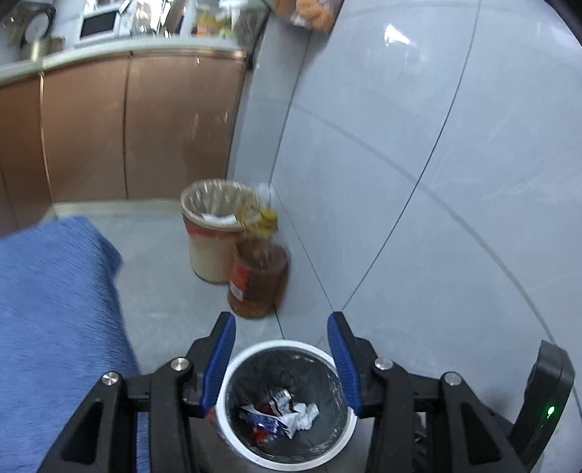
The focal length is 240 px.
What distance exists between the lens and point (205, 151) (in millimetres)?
923

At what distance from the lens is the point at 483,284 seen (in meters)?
0.196

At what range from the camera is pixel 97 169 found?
2.551 ft

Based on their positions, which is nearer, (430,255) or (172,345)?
(430,255)

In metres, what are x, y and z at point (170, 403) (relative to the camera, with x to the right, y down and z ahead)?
(-0.034, 0.047, 0.050)

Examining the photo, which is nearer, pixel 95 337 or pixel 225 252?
pixel 95 337

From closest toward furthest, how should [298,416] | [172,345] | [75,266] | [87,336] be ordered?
[87,336]
[75,266]
[298,416]
[172,345]

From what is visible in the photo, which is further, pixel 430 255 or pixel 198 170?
pixel 198 170

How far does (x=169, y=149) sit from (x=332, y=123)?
694mm

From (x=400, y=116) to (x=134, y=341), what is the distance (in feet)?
2.712

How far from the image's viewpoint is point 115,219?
92.6cm

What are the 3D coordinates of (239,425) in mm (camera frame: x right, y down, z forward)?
(-106, 399, 393)

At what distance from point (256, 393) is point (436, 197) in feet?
1.653

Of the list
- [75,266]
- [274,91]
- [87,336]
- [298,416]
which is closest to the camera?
[87,336]

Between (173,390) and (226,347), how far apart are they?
0.035 meters

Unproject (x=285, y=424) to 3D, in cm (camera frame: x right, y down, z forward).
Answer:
(-0.8, 38.3, 38.9)

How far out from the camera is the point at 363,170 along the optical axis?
0.403 m

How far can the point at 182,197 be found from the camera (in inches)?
27.36

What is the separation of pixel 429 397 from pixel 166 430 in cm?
8.1

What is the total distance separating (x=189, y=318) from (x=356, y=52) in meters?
0.841

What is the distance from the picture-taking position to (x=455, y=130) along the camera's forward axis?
0.226 m

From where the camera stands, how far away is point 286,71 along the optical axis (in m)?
0.648

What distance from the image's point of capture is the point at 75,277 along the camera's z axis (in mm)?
181
